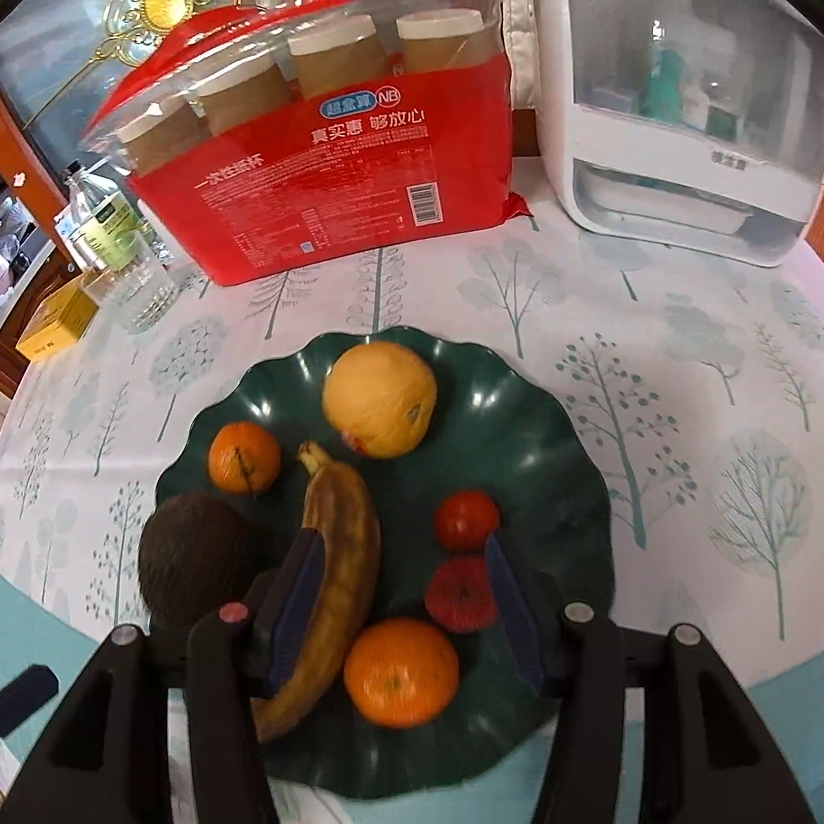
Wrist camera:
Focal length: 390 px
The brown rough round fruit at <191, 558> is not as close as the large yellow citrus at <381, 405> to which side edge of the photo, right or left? Right
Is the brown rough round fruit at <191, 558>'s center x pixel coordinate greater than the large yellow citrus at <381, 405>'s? No
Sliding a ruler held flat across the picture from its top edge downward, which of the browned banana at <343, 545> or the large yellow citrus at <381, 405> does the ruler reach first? The large yellow citrus
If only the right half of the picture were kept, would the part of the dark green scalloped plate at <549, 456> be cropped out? No
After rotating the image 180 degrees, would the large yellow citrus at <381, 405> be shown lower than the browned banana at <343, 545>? Yes
